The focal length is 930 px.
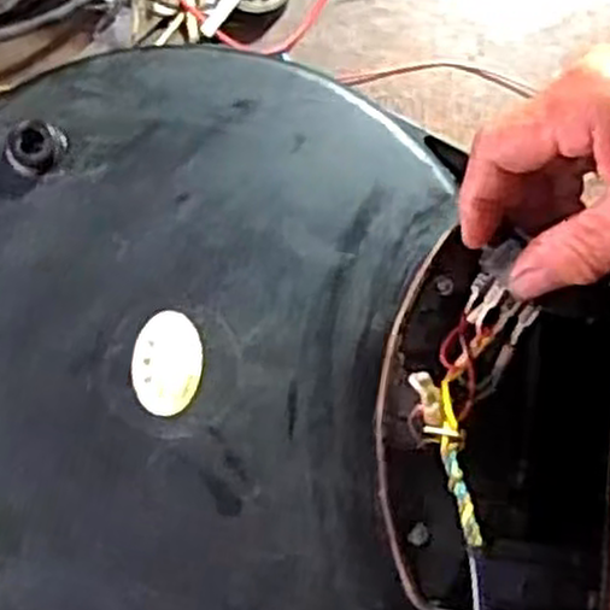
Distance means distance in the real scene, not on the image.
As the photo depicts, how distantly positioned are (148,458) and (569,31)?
0.347 meters

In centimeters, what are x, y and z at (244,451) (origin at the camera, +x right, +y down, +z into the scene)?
(-2.7, 6.2, 40.9)

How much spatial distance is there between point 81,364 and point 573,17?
0.351 m

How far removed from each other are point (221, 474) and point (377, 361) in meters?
0.084

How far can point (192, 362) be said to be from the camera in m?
0.410

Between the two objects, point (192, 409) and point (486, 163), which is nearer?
point (486, 163)

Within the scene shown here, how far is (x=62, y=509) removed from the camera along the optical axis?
0.408m

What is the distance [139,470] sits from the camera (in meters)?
0.408

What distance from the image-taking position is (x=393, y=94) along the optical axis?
0.535m

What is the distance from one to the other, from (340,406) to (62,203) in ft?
0.515

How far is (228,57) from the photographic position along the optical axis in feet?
1.424

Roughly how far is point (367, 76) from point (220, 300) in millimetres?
191

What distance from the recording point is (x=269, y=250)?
16.46 inches

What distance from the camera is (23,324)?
1.364 ft

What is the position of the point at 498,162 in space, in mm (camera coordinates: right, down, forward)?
(72, -54, 348)

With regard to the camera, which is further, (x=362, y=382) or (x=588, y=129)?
(x=362, y=382)

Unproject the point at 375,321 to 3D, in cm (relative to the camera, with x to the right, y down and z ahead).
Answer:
(3.1, 0.6, 42.1)

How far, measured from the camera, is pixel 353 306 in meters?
0.420

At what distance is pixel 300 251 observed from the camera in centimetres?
41.9

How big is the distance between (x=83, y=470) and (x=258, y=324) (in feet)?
0.323

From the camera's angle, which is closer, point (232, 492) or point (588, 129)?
point (588, 129)
